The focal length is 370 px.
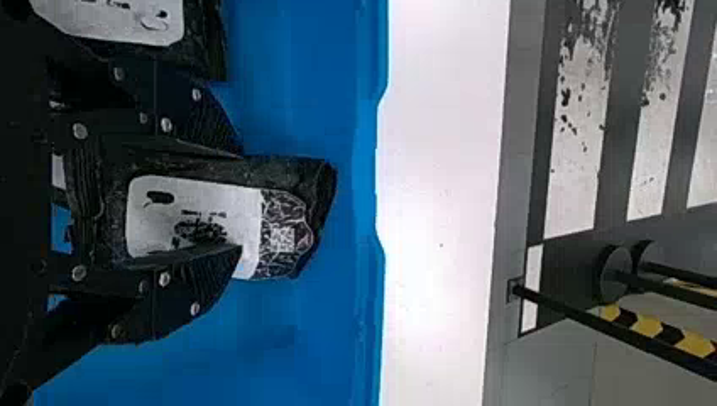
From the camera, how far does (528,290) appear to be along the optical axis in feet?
5.070

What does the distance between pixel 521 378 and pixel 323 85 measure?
197.2 centimetres

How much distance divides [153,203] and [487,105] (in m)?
0.277

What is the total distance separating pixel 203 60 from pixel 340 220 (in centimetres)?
11.2

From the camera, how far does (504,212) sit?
151.2 cm

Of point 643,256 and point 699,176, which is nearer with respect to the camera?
point 643,256

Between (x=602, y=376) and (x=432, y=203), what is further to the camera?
(x=602, y=376)

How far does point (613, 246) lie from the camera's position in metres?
1.985

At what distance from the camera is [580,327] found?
1.945 metres

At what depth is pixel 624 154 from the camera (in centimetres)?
189.8

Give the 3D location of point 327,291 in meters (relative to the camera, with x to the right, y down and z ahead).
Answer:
(-0.020, 0.057, 0.231)

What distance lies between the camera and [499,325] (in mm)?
1609

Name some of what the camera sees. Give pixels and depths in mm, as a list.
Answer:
- black packet [291,217]: 196 mm

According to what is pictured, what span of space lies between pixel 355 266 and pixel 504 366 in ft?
5.790

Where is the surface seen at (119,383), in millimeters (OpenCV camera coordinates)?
(-144, 109, 217)

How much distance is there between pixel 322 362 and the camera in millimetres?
242

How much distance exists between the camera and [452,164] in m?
0.318
